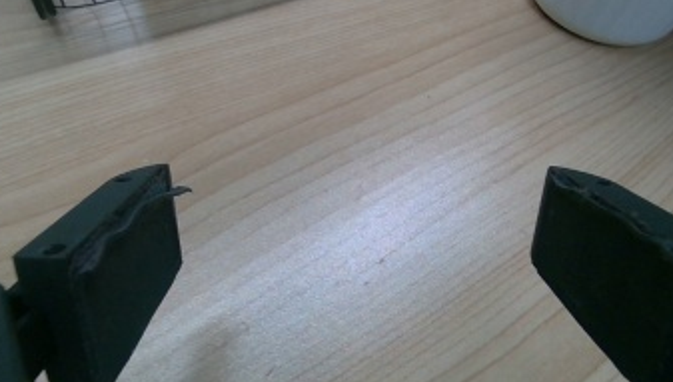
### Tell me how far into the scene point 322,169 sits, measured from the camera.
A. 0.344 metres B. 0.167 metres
B.

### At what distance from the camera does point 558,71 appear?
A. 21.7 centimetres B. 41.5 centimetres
A.

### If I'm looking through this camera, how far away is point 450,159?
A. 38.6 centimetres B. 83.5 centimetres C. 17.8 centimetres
C.

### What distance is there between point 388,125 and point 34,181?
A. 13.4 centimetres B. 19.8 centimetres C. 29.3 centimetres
A.

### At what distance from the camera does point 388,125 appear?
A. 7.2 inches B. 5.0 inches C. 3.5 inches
A.

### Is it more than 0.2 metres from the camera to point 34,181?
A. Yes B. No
B.

